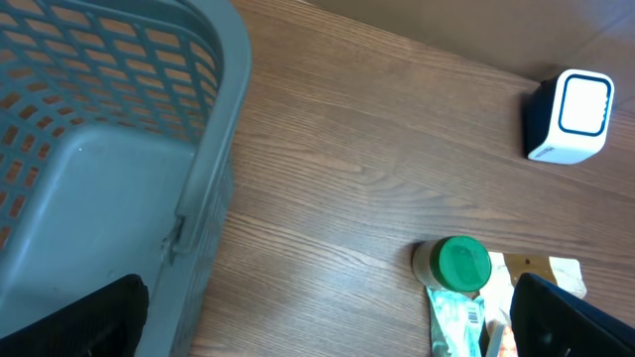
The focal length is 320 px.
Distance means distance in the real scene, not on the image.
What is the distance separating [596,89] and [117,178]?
2.229ft

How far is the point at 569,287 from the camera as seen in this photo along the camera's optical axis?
0.45 metres

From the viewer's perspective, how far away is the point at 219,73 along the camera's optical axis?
0.21m

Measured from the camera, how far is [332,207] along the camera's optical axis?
0.46 m

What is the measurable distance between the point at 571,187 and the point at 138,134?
65.7 cm

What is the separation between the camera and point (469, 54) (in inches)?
21.86

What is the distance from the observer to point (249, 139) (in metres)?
0.48

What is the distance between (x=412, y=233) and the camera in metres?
0.47

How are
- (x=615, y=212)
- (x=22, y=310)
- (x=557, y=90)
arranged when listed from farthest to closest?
(x=615, y=212) > (x=557, y=90) > (x=22, y=310)

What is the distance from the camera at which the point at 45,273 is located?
0.38 meters

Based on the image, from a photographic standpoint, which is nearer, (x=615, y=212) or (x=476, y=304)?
(x=476, y=304)

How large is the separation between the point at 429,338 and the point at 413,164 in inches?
9.70

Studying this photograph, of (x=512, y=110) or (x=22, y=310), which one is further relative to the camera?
(x=512, y=110)

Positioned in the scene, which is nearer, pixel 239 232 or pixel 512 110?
pixel 239 232

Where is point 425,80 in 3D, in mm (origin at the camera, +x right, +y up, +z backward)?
(178, 165, -537)

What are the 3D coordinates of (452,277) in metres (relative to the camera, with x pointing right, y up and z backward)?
(0.155, -0.113, -0.370)

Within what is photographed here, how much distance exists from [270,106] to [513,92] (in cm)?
41.4

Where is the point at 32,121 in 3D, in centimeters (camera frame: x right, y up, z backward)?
(-32.0, 6.5, -35.7)

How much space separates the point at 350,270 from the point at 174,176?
0.27 meters

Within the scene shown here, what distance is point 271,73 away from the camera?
51.1 cm

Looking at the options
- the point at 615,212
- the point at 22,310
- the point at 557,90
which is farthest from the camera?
the point at 615,212

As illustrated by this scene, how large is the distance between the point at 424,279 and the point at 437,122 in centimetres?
24.8

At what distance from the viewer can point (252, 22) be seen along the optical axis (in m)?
0.53
